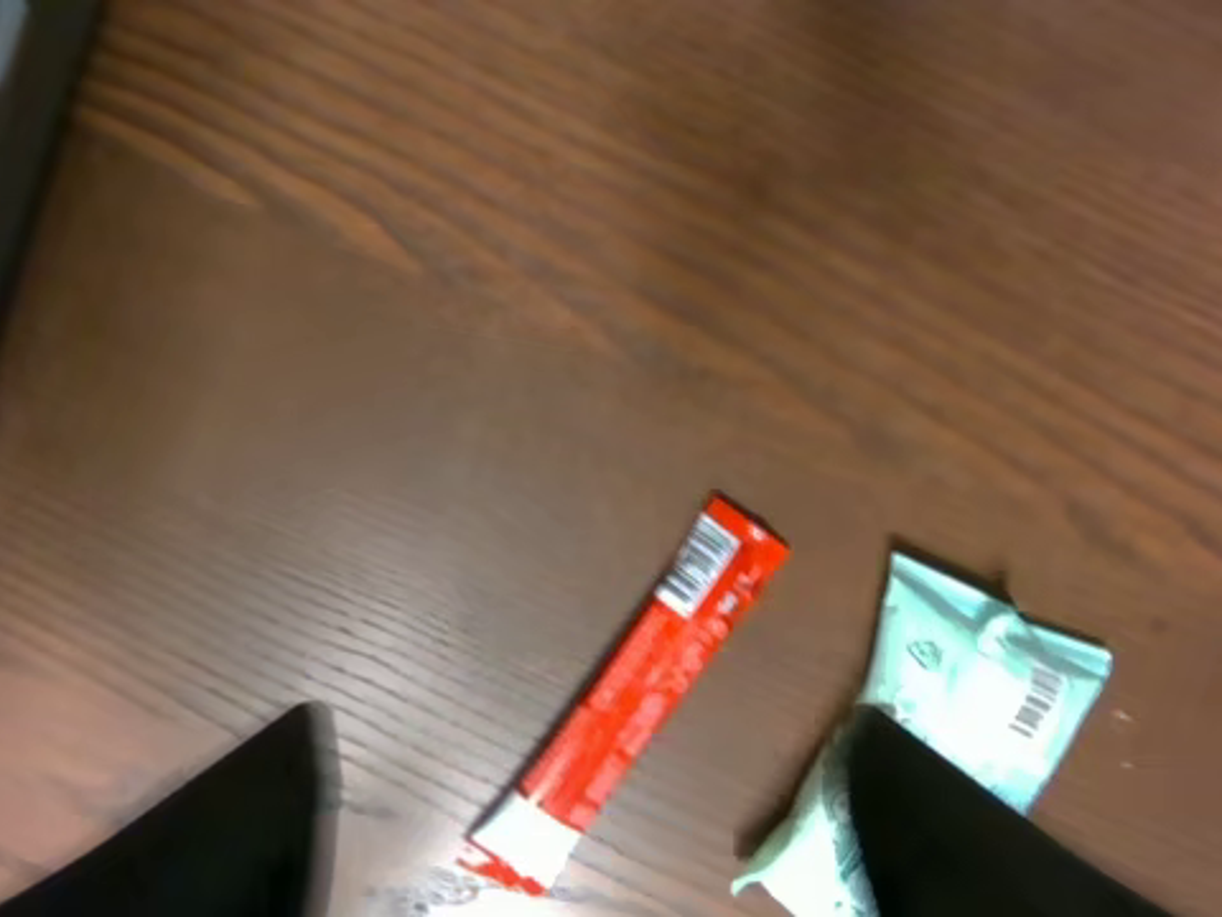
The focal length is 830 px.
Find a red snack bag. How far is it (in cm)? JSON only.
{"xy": [523, 841], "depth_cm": 28.7}
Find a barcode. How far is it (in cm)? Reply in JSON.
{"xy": [709, 548], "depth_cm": 28.4}
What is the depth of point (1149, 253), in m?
0.29
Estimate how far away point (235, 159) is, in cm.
28.7
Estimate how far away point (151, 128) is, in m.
0.29
